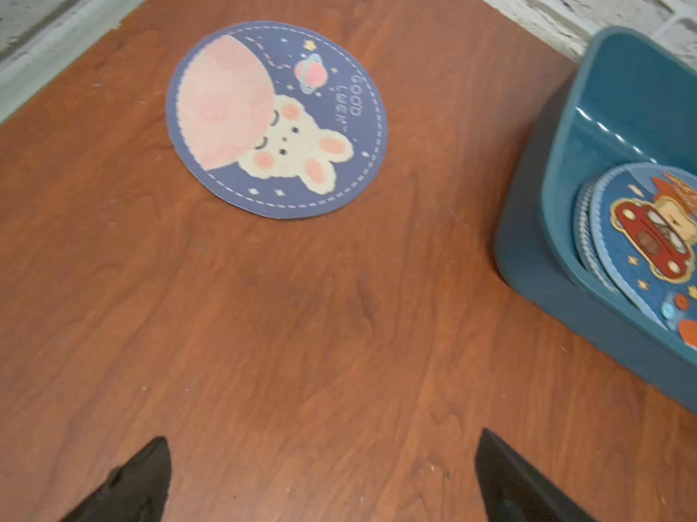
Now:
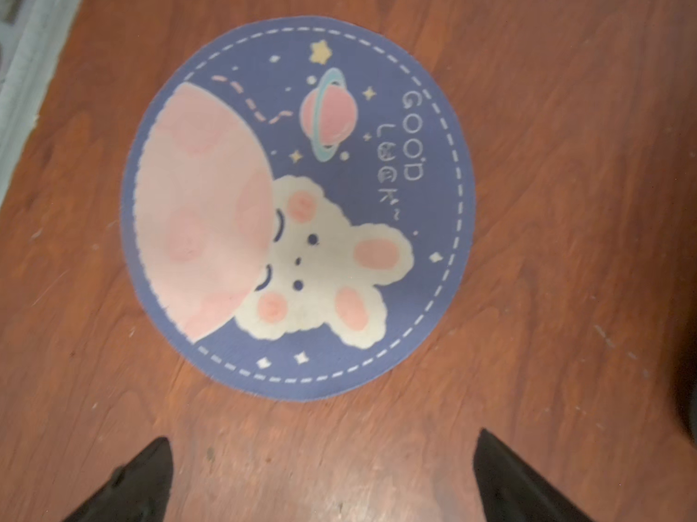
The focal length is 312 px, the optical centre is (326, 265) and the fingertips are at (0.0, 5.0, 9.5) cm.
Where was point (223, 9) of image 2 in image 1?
[257, 11]
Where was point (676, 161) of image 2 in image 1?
[480, 141]
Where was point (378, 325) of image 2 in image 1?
[330, 183]
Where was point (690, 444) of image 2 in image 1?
[499, 277]
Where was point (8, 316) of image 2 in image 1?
[54, 129]
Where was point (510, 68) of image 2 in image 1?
[405, 81]
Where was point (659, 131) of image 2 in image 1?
[472, 126]
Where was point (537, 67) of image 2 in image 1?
[418, 84]
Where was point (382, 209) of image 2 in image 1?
[337, 124]
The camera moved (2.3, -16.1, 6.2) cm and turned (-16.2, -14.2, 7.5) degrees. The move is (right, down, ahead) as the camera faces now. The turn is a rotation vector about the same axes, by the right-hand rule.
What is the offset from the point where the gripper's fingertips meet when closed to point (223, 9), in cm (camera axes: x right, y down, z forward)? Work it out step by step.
Match in image 1: (257, 11)
Lens distortion: small, but non-square pixels can throw off triangulation
Depth by eye ≈ 16.5 cm
Right of the camera ≈ -5.5 cm
Down from the camera ≈ -12.7 cm
Offset = (right, down, depth) − fingertips = (-5.5, -12.7, 16.5) − (0.0, 5.0, 9.5) = (-5.5, -17.7, 7.0) cm
Would closing now pinch that exact spot? no
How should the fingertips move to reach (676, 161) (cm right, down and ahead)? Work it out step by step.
Match in image 1: (480, 141)
Lens distortion: small
Without the rotation = (480, 141) rotated by (16.2, 14.2, -7.5) degrees = (609, -54)
Shift in y = -54 − 161 = -215 px
Pixels from centre = -54 − 265 = -319 px
Depth = (focal length × move down − pixels from centre × move ahead) ÷ shift = (312 × (-16.1) − (-319) × 6.2) ÷ (-215) = (-5023.2 − (-1977.8)) ÷ (-215) = -3045.4 ÷ (-215) = 14.2 cm
Right of the camera ≈ 16.0 cm
Down from the camera ≈ -4.4 cm
Offset = (right, down, depth) − fingertips = (16.0, -4.4, 14.2) − (0.0, 5.0, 9.5) = (16.0, -9.4, 4.7) cm
Would closing now pinch that exact spot? no
